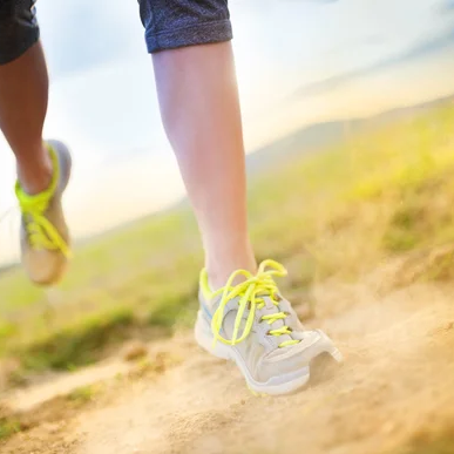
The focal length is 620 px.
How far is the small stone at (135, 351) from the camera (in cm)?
182.3
